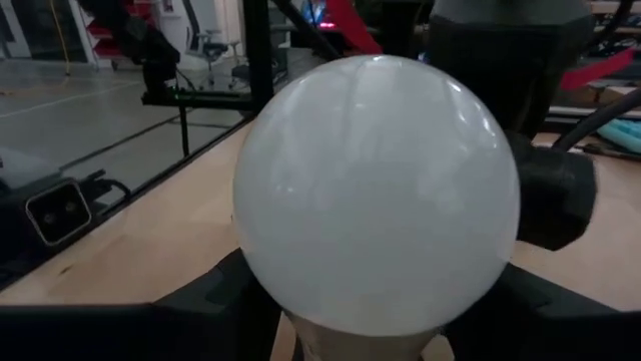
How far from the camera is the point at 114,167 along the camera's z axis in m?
2.328

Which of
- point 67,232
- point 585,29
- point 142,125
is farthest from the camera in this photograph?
point 142,125

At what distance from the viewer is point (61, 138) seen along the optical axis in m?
2.827

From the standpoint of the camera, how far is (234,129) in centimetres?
58.9

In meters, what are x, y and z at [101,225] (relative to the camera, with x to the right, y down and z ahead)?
(-0.216, 0.042, 0.315)

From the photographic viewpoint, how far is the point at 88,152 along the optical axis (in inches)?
102.46

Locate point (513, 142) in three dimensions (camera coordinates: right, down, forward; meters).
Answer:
(0.061, -0.013, 0.104)

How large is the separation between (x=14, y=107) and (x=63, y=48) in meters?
1.228

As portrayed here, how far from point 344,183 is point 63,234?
12.60 inches

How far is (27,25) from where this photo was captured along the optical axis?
13.341 ft

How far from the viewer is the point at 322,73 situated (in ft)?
0.226

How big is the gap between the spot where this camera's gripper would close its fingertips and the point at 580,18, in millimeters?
123

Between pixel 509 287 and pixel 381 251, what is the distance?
31 mm

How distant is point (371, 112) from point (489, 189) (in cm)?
2.6

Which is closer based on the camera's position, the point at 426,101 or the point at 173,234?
the point at 426,101

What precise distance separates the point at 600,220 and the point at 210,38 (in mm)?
4250

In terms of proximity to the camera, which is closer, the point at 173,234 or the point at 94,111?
the point at 173,234

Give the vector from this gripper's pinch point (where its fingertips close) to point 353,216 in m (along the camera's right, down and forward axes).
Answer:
(-0.005, -0.013, -0.052)

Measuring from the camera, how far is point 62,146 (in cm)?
267.3

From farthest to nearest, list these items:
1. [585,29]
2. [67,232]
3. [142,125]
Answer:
[142,125], [67,232], [585,29]

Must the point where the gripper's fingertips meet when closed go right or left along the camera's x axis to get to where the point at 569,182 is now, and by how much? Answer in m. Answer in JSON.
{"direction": "right", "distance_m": 0.064}

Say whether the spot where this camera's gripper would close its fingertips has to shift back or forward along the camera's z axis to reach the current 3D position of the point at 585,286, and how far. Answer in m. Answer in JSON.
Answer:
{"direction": "forward", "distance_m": 0.134}

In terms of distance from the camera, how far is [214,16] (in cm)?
386.0

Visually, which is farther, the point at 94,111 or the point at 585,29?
the point at 94,111

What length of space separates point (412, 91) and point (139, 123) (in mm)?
3693

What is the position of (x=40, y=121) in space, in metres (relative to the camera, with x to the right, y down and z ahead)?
(-2.818, -0.599, 3.219)

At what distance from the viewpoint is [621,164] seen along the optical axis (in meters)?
0.436
